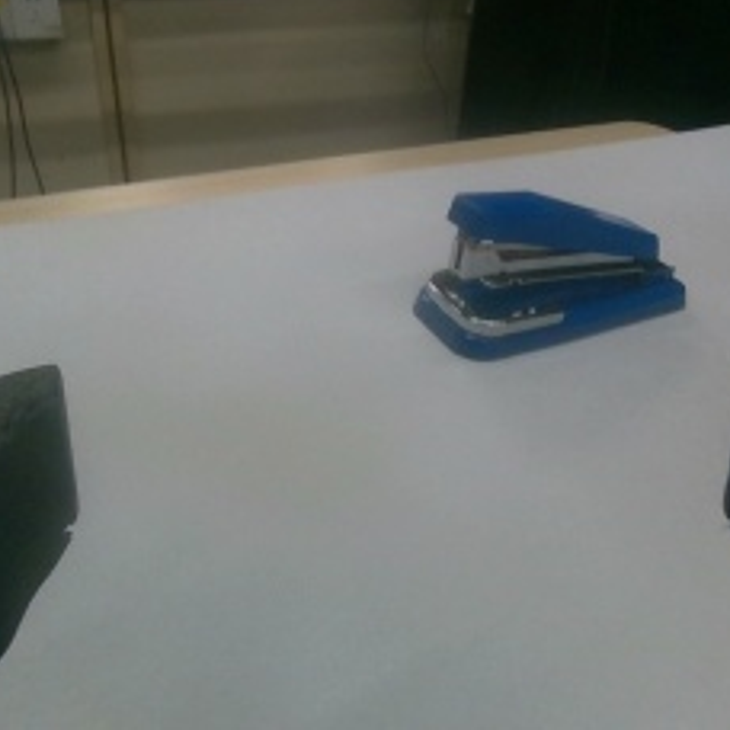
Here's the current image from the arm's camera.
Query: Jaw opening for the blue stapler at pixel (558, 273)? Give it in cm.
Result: That'd be about 6.5 centimeters.
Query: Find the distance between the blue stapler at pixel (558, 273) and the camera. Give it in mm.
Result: Around 315 millimeters.
